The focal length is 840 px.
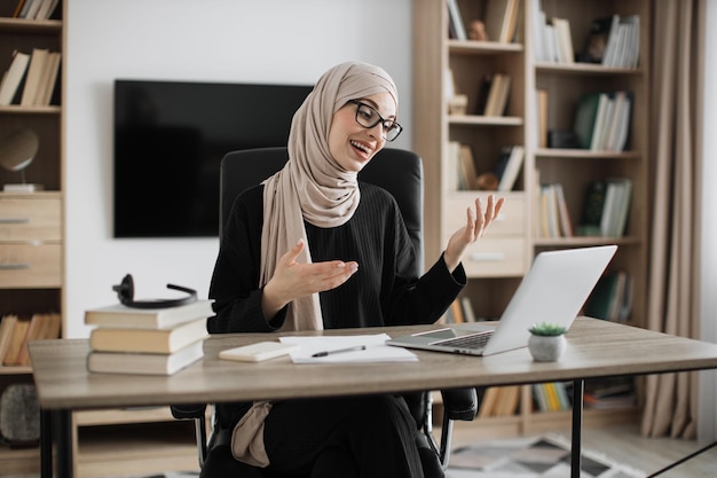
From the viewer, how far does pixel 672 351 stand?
5.09 ft

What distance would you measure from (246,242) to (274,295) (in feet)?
1.01

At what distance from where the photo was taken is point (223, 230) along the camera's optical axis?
80.9 inches

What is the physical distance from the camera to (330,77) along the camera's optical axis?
202 centimetres

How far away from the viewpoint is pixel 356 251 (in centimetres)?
202

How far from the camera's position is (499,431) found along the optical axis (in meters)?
3.76

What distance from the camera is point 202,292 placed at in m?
3.64

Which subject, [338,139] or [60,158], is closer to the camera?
[338,139]

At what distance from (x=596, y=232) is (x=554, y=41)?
0.90m

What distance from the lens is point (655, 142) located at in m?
3.96

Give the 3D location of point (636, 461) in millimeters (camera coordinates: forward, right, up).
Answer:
(3391, 1118, -894)

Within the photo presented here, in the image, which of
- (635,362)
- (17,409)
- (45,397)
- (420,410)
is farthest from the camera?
(17,409)

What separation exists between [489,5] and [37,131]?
207 cm

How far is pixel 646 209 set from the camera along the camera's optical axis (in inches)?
154

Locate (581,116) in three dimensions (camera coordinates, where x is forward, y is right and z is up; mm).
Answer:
(4023, 1064, 585)

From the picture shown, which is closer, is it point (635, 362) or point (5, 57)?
point (635, 362)

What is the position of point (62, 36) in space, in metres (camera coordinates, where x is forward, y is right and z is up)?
(3.26, -1.14, 0.78)

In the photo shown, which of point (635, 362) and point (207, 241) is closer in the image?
point (635, 362)

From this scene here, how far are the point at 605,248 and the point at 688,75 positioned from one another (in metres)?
2.41

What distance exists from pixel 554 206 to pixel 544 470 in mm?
1240

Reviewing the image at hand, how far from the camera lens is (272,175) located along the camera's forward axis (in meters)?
2.20

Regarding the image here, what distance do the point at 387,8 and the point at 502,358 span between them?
2655mm

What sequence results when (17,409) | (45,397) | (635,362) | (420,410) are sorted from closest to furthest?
(45,397) < (635,362) < (420,410) < (17,409)
